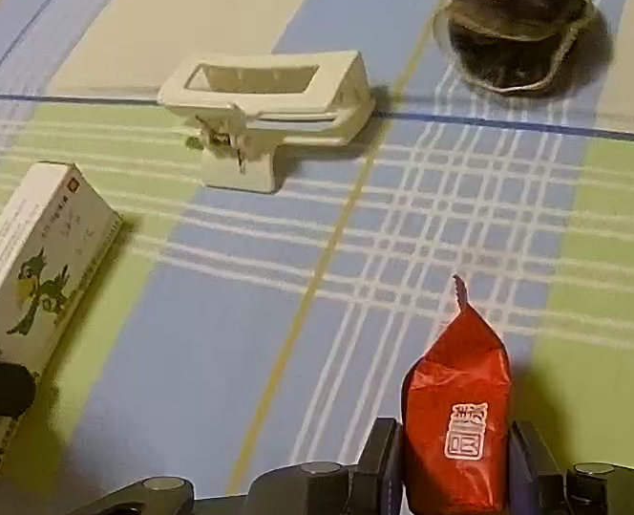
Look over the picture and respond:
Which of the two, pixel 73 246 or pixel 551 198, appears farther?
pixel 73 246

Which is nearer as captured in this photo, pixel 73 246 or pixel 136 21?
pixel 73 246

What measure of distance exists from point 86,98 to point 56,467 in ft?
0.636

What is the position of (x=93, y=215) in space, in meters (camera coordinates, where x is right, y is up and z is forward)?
(-0.089, 0.016, 0.273)

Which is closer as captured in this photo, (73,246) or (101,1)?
(73,246)

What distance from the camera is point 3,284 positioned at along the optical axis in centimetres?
24.0

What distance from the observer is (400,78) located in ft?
0.886

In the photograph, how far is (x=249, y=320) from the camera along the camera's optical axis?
238mm

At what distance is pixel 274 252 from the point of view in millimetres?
249

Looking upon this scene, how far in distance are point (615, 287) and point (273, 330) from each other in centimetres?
10.8

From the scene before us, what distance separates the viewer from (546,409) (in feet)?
0.600

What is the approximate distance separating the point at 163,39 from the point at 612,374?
275 millimetres

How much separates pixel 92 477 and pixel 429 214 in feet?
0.476

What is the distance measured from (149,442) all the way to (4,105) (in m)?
0.255

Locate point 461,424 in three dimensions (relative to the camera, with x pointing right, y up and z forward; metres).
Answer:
(0.026, -0.031, 0.128)

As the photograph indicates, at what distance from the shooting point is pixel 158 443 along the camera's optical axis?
0.226 m

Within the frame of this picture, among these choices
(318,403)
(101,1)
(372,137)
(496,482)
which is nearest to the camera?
(496,482)

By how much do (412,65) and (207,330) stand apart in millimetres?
127

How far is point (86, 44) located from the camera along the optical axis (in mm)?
383

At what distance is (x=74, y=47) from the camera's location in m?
0.388

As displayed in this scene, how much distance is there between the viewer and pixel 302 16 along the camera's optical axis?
316mm

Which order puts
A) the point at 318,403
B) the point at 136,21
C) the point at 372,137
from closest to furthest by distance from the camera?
1. the point at 318,403
2. the point at 372,137
3. the point at 136,21

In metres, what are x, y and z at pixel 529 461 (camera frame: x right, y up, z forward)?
(0.033, -0.032, 0.106)
